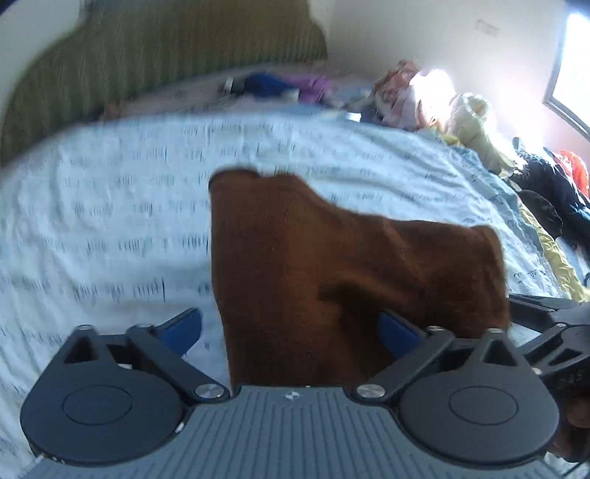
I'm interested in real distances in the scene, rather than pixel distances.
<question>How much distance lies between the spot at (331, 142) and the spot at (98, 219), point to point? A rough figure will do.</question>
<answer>~429 millimetres</answer>
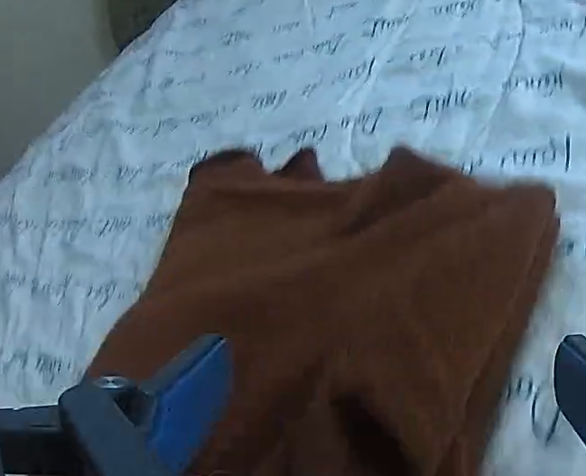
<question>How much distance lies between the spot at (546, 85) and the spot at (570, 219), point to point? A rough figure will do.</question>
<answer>~112 millimetres</answer>
